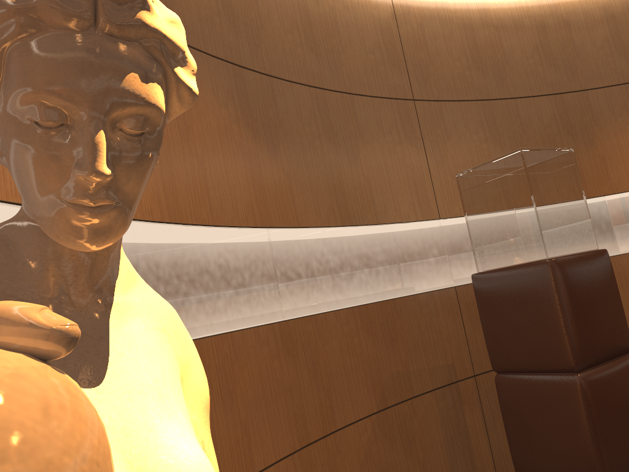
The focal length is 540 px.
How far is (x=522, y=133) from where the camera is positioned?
11.8ft

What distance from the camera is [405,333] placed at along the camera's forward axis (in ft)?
9.42

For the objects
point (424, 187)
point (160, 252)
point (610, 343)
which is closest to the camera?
point (160, 252)

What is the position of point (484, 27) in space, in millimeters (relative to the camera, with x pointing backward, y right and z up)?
(-3678, 1147, 1408)

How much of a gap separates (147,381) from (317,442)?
1920 millimetres

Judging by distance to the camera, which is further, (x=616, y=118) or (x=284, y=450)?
(x=616, y=118)

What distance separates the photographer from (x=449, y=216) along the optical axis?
3256mm

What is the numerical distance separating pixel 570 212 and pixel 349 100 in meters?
1.28

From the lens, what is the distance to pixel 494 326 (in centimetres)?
257

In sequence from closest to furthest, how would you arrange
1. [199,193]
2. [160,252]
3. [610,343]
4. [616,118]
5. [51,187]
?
[51,187] < [160,252] < [199,193] < [610,343] < [616,118]

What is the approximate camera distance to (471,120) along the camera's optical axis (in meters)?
3.49

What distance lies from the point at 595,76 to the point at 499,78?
28.9 inches

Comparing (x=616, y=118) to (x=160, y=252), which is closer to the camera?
(x=160, y=252)

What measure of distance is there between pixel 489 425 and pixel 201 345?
1958 mm

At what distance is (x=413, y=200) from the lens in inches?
123

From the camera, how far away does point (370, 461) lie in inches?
98.8

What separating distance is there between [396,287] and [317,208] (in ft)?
2.13

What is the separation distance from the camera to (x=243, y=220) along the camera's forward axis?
2230 mm

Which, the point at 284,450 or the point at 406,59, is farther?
the point at 406,59

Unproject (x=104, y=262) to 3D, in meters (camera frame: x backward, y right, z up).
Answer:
(-0.53, -0.21, -0.03)

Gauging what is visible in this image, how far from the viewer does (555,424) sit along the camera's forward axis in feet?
7.67

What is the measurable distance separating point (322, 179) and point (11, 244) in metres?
2.26

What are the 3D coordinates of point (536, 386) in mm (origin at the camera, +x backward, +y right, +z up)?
(-2411, 983, -667)
